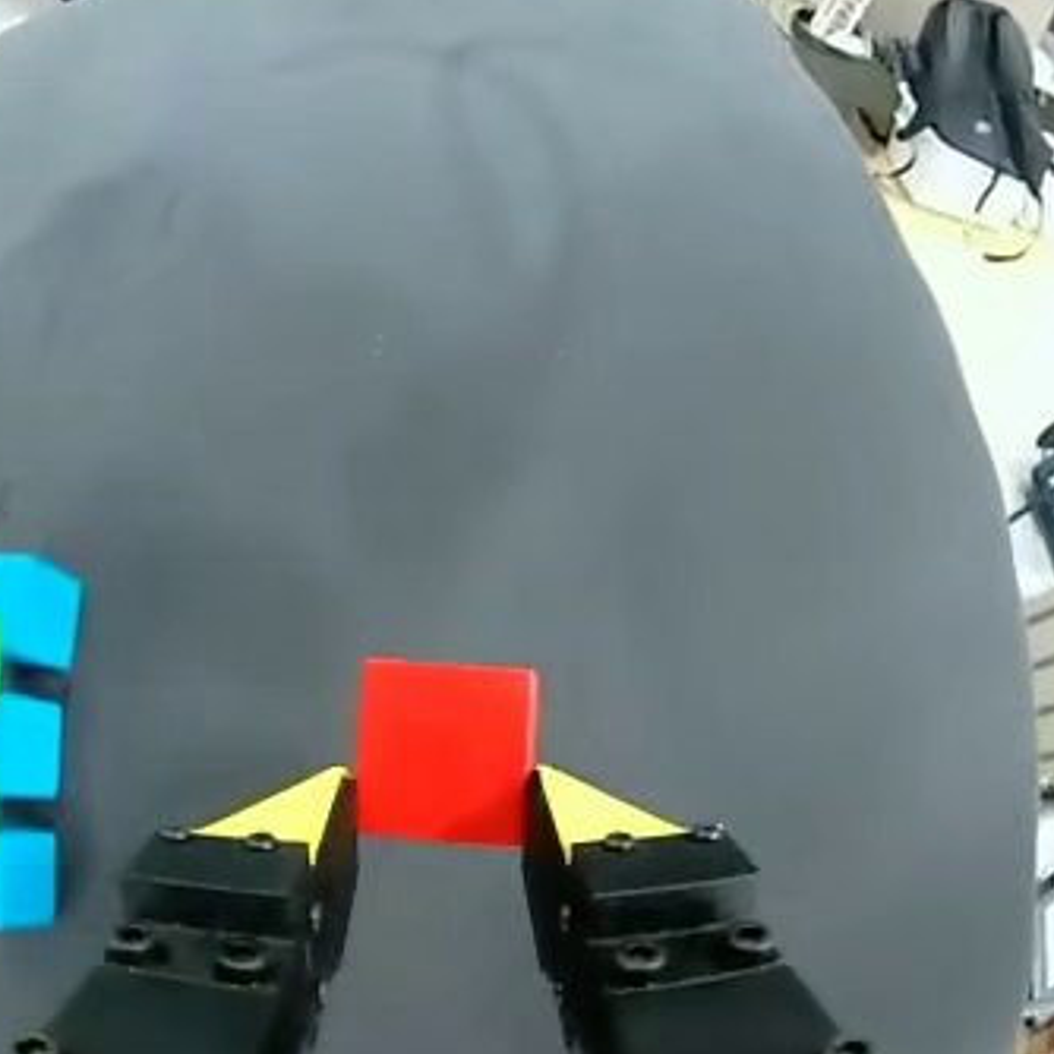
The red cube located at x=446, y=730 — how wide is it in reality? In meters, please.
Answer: 0.031 m.
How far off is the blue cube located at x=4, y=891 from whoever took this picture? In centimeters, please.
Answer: 14.1 cm.
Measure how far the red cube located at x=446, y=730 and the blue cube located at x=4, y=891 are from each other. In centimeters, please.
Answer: 14.9 cm.
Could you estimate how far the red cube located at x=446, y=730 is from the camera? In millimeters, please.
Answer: 112 mm.
